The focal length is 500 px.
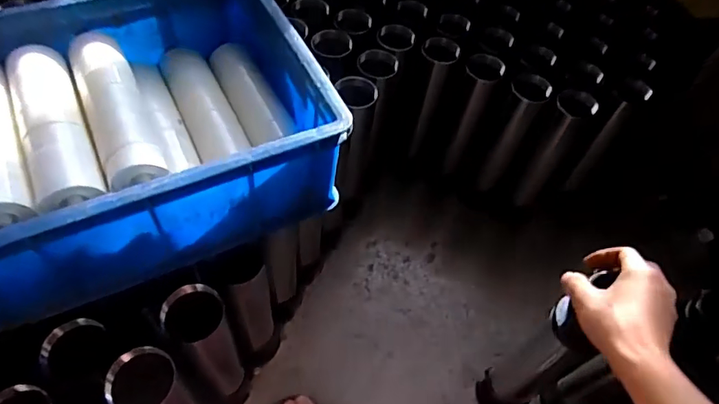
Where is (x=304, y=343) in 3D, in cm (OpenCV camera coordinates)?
(-8.9, 22.8, 80.6)

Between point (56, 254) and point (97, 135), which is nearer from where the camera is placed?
point (56, 254)

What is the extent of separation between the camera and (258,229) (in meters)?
0.566

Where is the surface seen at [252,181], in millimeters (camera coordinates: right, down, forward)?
(-105, -21, 484)

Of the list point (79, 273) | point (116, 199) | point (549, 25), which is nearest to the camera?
point (116, 199)

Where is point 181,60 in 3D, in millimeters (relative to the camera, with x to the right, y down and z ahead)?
(-229, -182, 630)

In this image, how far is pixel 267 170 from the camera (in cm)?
48.8

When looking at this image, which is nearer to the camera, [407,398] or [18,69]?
[18,69]

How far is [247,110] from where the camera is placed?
2.020 feet

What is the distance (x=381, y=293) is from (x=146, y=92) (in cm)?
49.6

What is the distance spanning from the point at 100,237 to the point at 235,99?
251 mm

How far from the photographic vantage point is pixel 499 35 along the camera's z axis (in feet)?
2.711

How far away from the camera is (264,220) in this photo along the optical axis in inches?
22.05

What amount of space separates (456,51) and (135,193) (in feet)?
1.915

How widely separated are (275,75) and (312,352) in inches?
17.40

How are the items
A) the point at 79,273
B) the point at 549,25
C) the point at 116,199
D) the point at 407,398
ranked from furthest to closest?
the point at 549,25, the point at 407,398, the point at 79,273, the point at 116,199

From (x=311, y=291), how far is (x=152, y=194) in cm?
48.0

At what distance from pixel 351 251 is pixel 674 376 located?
23.63 inches

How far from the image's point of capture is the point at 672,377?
0.365 metres

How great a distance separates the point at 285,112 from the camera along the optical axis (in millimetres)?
602

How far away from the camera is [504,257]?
927mm

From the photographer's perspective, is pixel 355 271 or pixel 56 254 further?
pixel 355 271

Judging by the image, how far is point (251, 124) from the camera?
604 millimetres
